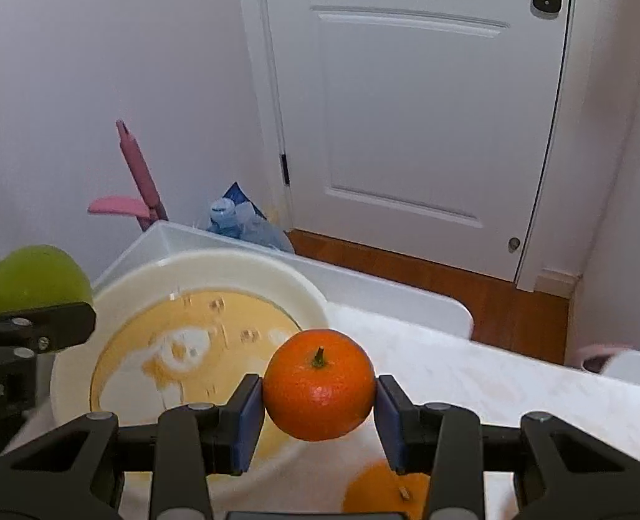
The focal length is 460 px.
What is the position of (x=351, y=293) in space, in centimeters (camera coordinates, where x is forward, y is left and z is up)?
(34.3, -2.3, -2.4)

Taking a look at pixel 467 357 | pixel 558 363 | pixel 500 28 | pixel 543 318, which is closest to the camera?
pixel 467 357

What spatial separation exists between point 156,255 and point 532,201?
3.502ft

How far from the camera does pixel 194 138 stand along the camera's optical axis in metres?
1.122

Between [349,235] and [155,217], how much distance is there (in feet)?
3.373

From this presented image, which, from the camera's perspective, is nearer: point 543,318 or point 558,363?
point 558,363

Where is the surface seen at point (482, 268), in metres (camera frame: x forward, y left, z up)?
(1.393, -0.507, -0.023)

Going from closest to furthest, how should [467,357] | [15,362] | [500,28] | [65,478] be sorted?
[65,478] < [15,362] < [467,357] < [500,28]

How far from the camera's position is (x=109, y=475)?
0.242 ft

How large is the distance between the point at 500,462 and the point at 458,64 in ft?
3.611

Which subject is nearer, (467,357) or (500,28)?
(467,357)

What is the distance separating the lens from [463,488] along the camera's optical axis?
0.065 m

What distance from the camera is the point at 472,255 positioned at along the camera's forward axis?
4.510 feet

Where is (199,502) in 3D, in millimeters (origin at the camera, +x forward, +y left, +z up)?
(61, 18, -36)

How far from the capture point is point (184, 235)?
1.266 ft

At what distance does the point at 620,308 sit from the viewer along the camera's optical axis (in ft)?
2.564

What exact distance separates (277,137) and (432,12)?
618 millimetres

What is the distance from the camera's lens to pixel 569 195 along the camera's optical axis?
109.8cm

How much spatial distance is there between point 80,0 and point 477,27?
0.841 m

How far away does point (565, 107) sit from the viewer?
95.3cm

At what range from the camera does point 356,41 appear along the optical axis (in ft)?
3.566

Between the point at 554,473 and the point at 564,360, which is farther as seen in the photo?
the point at 564,360

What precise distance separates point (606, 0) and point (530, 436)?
1059 millimetres
